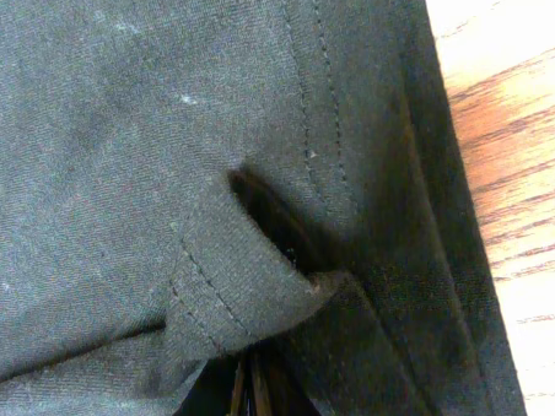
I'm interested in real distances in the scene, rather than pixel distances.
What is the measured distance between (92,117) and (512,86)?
3.41 inches

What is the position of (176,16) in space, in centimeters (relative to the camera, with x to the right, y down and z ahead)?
(-2.1, -4.0, 8.0)

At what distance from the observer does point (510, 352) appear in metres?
0.085

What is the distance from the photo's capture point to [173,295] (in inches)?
3.64

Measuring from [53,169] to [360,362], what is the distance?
0.085 meters

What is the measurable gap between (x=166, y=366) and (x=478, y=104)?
0.089 m

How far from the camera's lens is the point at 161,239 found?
9.2 cm

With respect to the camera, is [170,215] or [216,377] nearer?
[216,377]

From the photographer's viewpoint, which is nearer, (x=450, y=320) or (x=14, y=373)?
(x=450, y=320)

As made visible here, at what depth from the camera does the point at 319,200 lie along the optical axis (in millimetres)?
83

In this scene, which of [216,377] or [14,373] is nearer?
[216,377]

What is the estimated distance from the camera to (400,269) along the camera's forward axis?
84 mm

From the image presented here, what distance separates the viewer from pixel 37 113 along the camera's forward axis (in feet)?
0.299

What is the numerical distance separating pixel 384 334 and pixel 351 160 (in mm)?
38

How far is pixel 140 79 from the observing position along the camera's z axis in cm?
8.5

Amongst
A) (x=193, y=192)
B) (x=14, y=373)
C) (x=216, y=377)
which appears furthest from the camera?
(x=14, y=373)

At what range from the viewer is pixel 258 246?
8.1 cm

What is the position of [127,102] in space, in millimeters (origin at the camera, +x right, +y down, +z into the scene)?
(-34, -24, 87)

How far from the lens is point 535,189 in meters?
0.079

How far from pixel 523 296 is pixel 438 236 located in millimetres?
21

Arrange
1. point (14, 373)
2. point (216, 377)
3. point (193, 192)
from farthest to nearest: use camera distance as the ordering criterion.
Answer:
point (14, 373) → point (193, 192) → point (216, 377)

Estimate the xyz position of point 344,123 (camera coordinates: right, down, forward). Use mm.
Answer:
(13, -16, 78)

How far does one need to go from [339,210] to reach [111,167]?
0.175 feet
